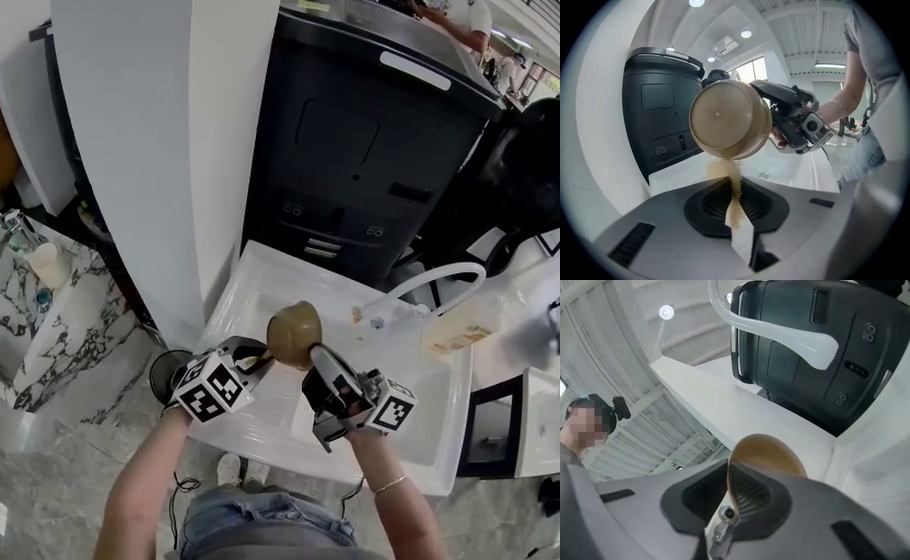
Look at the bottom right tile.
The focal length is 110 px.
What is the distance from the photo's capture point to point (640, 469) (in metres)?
2.137

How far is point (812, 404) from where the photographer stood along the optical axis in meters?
0.376

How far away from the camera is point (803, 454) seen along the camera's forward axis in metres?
0.307

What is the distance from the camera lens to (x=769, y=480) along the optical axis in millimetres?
72

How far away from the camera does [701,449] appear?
371.2cm

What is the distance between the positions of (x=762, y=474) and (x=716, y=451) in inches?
162.39

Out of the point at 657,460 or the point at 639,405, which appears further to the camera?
the point at 657,460

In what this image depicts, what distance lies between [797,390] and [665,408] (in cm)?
230.6

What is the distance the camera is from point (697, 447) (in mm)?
3470

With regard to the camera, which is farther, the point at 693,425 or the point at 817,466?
the point at 693,425

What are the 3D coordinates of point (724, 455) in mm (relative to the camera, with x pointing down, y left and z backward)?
(1327, 401, -3875)

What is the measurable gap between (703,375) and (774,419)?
1.717 feet

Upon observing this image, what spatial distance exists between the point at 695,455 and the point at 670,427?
5.630ft

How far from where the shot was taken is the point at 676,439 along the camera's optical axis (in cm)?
266.6

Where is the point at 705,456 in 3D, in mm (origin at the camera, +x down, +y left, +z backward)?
(1485, 1180, -4074)

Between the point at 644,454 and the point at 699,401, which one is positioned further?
the point at 644,454

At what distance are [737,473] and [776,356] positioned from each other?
0.426 m

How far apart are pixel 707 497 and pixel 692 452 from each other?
12.308ft

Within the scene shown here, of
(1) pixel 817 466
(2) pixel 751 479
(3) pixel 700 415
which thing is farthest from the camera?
(3) pixel 700 415

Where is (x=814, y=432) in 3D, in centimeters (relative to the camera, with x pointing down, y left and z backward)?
(5.0, -28.9, -34.0)

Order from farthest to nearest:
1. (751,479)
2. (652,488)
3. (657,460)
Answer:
(657,460), (751,479), (652,488)

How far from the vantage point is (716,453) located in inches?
155.61

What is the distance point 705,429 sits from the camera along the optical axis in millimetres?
2981
